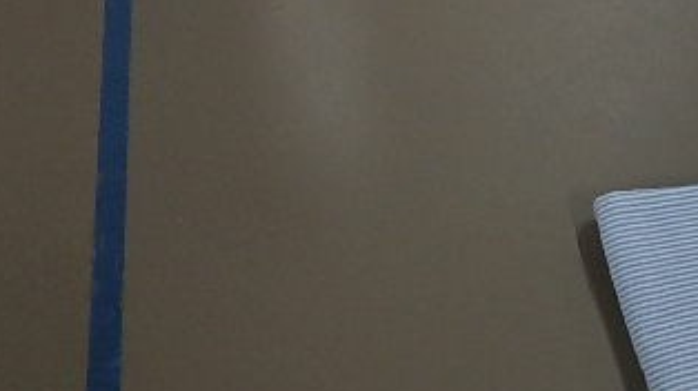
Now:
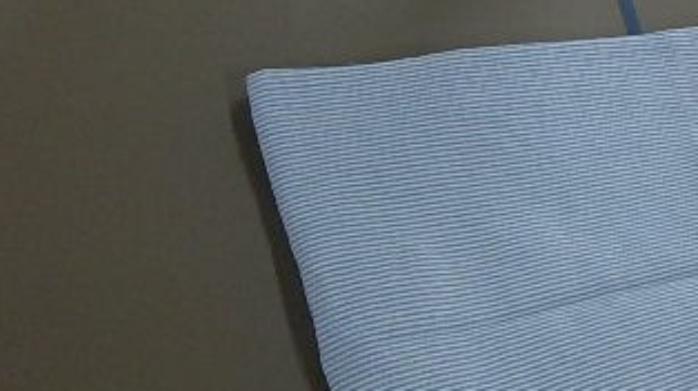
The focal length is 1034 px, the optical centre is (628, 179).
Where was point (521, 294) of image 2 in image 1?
out of view
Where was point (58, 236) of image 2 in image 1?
[422, 378]
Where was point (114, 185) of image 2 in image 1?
[472, 321]
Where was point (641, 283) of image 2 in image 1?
out of view
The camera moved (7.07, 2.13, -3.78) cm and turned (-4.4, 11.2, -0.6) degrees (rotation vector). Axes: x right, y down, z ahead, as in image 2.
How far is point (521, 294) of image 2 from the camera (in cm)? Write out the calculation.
Match in image 1: out of view, so can't triangulate
Depth ~ 46.9 cm
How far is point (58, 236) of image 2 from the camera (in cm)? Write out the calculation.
Match in image 1: (422, 378)
Lens distortion: small
With the camera's turn undone = (422, 378) rotated by (4.4, -11.2, 0.6) degrees = (202, 303)
Disparity in x = 202 - 58 = 144 px
Pixels from centre = 202 - 628 = -426 px
Depth = (focal length * move right - pixels from centre * move ahead) / disparity = (1034 * 7.07 - (-426) * (-3.78)) / 144 = (7310.38 - 1610.28) / 144 = 5700.1 / 144 = 39.6 cm
